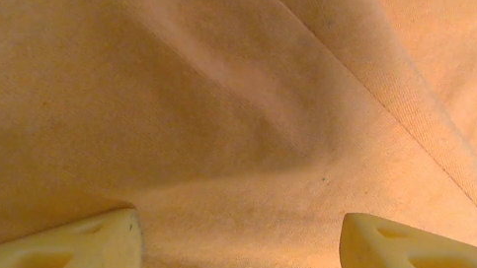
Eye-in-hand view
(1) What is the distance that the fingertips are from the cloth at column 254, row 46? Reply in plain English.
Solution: Measured at the fingertips, my distance to the cloth at column 254, row 46 is 4.6 centimeters.
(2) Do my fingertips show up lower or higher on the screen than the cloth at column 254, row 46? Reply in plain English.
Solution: The fingertips are lower in the photo.
